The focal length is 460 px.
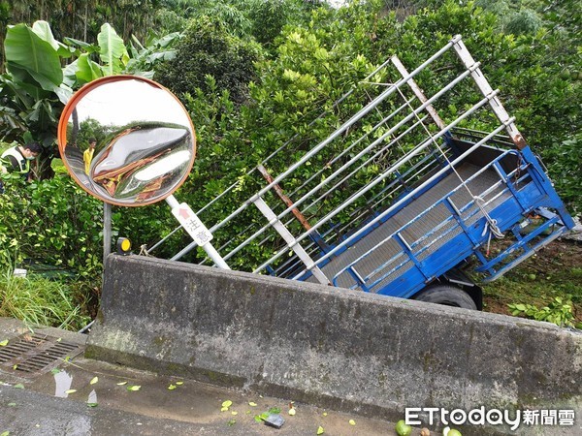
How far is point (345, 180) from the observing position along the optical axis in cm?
503

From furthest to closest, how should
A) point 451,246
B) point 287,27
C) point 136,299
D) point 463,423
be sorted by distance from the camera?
1. point 287,27
2. point 451,246
3. point 136,299
4. point 463,423

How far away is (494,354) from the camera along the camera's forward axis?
2.83m

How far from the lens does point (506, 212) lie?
4121 mm

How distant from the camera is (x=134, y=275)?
335 cm

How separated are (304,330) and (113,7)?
76.3 feet

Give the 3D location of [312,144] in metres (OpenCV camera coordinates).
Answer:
(0.24, -0.80, 5.05)

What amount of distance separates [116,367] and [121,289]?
546 mm

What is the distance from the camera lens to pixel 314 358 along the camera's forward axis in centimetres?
305

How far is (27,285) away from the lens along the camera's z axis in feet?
14.0

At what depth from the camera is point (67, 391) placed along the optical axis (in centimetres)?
295

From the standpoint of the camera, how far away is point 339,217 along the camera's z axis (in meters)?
5.44

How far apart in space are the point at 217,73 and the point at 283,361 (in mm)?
6068

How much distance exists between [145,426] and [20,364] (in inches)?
47.7

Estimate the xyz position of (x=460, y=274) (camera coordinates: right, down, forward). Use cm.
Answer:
(172, 58, 471)

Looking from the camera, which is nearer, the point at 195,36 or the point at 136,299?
the point at 136,299

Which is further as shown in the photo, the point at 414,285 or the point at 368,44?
the point at 368,44

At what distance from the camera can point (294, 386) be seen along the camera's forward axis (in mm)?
3023

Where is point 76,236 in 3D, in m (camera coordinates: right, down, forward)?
(-2.22, 0.20, 4.80)

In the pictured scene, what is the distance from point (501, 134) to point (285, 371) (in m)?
3.95

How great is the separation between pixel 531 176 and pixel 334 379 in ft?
8.67

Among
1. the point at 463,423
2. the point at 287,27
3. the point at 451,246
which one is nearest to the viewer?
the point at 463,423

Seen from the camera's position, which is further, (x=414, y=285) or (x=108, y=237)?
(x=414, y=285)
